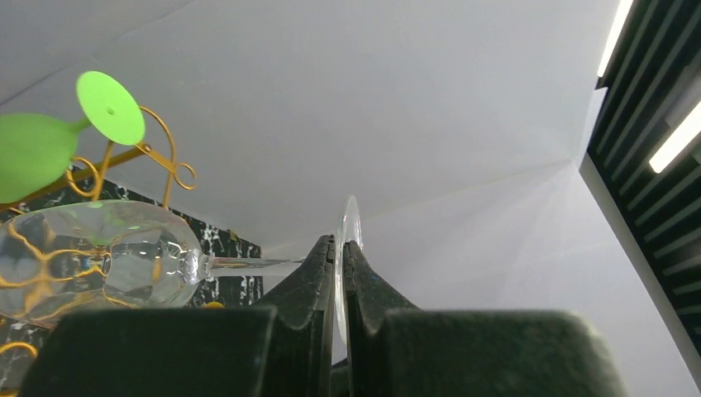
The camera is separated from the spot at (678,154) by 237cm.
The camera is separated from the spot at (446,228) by 100cm.
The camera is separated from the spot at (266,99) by 62cm.
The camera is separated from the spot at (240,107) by 62cm.
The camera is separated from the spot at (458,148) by 85cm.
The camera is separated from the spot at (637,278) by 77cm.
